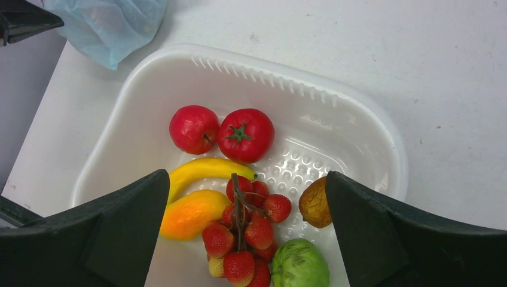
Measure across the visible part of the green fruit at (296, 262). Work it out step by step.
Physical size ≈ 6.6 cm
Opposite edges: (271, 262), (326, 262)
Size in the image = 326 - 271 = 55 px
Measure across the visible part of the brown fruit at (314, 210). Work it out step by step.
Physical size ≈ 5.6 cm
Opposite edges: (311, 184), (317, 227)
Size in the image = √((317 - 311)² + (227 - 184)²) = 43 px
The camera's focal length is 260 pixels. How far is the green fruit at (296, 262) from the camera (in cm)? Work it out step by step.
Distance from the camera = focal length · physical size / size in the image = 260 · 6.6 / 55 = 31.2 cm
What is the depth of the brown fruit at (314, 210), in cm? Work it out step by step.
Distance from the camera = focal length · physical size / size in the image = 260 · 5.6 / 43 = 33.9 cm
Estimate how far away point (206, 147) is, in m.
0.402
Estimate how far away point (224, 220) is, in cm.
34.9
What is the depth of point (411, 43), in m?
0.385
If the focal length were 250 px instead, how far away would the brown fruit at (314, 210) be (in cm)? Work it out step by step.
Distance from the camera = focal length · physical size / size in the image = 250 · 5.6 / 43 = 32.6 cm
